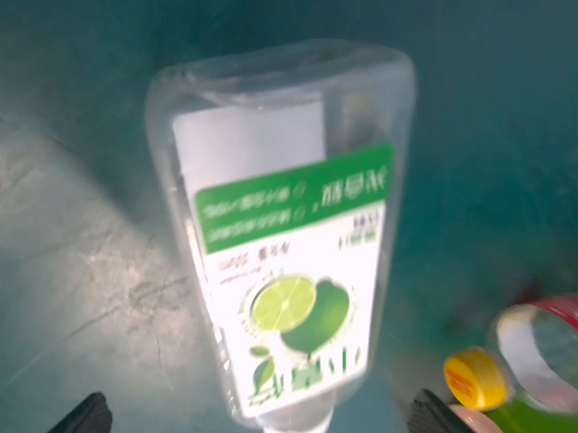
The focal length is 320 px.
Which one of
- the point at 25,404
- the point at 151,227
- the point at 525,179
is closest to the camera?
the point at 151,227

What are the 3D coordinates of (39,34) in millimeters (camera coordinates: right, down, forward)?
(-66, -45, 78)

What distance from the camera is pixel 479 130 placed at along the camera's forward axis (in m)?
0.147

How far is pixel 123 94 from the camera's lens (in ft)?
0.301

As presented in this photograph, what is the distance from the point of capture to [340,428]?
0.826 feet

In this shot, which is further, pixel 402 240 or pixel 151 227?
pixel 402 240

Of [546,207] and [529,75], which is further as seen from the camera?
[546,207]

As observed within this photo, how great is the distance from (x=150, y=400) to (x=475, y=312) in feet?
0.693

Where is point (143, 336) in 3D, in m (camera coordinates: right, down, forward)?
(-0.067, 0.052, 0.141)

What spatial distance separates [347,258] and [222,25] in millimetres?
75

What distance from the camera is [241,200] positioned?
7.7 cm

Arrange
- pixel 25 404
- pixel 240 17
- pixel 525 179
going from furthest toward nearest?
pixel 525 179
pixel 25 404
pixel 240 17

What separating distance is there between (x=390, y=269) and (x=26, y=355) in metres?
0.173

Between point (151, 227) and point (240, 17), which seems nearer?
point (240, 17)

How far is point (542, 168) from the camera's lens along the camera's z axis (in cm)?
17.5

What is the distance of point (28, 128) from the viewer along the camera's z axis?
87 mm

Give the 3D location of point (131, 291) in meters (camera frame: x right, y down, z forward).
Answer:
(-0.066, 0.030, 0.127)

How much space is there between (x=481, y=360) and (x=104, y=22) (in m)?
0.240

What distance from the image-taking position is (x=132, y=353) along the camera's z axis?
0.144 metres

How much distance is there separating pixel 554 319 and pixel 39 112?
0.278 meters

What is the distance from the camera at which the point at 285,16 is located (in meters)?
0.098

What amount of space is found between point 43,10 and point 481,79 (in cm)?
15.0

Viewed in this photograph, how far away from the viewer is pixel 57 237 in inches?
4.15
